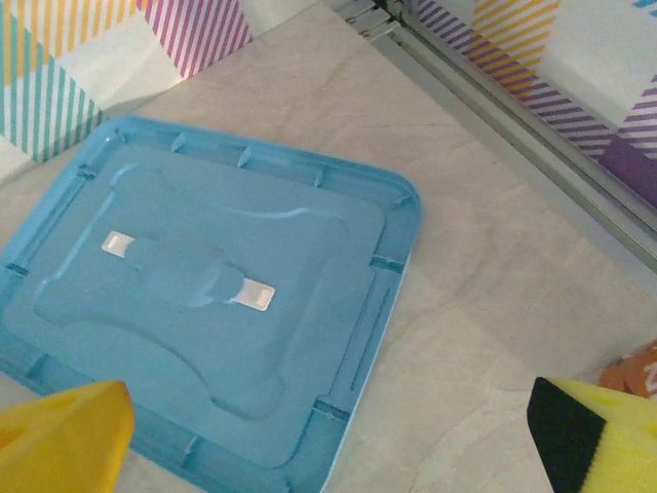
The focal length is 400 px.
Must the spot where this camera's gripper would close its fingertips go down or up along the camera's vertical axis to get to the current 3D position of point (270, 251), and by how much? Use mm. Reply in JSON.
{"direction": "up", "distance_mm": 33}

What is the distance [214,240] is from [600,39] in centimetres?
32.2

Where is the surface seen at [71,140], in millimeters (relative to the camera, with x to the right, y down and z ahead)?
(-263, -112, 417)

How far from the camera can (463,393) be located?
24.6 centimetres

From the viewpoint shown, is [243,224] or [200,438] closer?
[200,438]

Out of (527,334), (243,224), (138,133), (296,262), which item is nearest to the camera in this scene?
(527,334)

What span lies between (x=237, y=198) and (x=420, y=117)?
170 millimetres

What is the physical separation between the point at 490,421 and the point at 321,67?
1.111ft

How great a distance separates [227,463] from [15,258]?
0.880 ft

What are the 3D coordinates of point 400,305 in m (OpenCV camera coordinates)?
(0.053, 0.040, 0.278)

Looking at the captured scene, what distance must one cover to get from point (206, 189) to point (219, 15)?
0.189 meters

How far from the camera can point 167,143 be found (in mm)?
384

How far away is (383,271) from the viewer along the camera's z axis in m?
0.284

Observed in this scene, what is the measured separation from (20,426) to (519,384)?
24.9 cm

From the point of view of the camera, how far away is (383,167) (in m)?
0.307

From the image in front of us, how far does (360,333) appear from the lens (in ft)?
0.874

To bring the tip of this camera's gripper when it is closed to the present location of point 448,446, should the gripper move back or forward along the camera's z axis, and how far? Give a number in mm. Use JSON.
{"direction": "forward", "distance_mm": 143}

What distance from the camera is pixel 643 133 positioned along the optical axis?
0.295 m

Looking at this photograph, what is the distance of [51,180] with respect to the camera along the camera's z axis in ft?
1.328

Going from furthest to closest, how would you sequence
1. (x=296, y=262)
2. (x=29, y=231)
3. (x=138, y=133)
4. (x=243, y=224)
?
1. (x=138, y=133)
2. (x=29, y=231)
3. (x=243, y=224)
4. (x=296, y=262)

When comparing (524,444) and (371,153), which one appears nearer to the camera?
(524,444)

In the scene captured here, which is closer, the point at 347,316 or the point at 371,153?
the point at 347,316

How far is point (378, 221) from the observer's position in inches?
11.92

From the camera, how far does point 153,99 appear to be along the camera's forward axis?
16.79 inches

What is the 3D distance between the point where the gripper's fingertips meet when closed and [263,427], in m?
0.185

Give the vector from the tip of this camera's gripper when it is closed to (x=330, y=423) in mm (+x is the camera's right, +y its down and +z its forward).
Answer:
(2, 74, 157)

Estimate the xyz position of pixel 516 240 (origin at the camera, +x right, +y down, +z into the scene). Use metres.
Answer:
(0.135, -0.005, 0.281)
